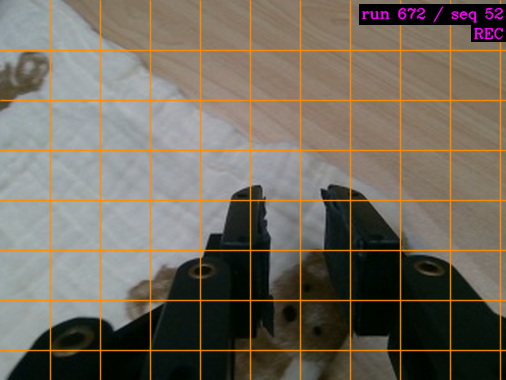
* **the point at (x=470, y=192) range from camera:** 0.13 m
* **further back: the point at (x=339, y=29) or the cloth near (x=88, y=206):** the point at (x=339, y=29)
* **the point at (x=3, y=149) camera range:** 0.16 m
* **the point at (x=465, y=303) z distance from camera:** 0.06 m
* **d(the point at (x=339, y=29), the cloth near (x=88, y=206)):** 0.15 m
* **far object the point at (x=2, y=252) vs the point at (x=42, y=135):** the point at (x=42, y=135)
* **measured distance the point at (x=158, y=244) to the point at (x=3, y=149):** 0.09 m
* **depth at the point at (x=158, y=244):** 0.13 m
